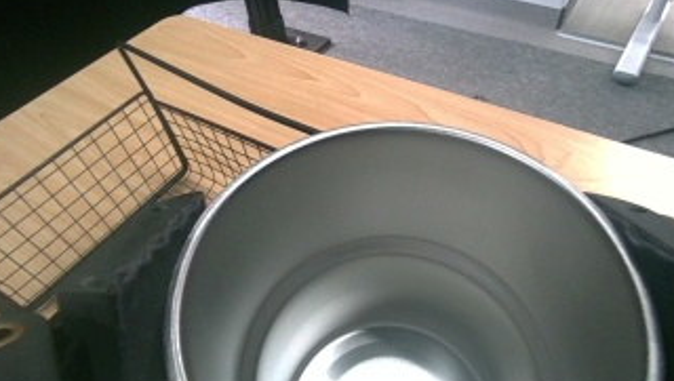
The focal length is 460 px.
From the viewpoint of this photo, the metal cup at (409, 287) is 4.2 in away.
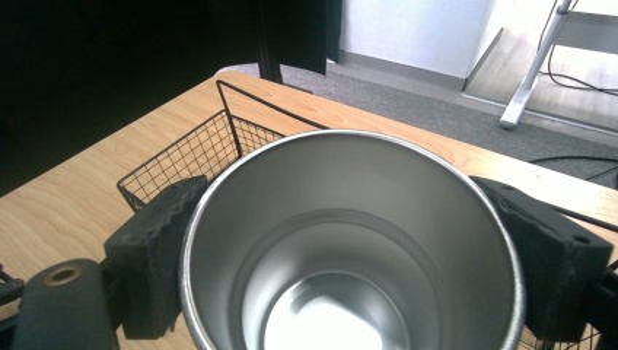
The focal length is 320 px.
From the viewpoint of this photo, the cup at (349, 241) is 4.1 in away.
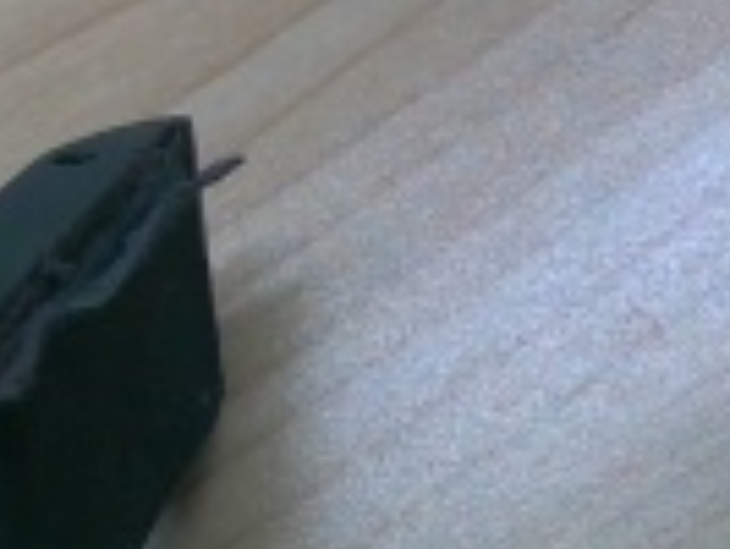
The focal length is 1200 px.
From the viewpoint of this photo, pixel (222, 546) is 4.1 in away.
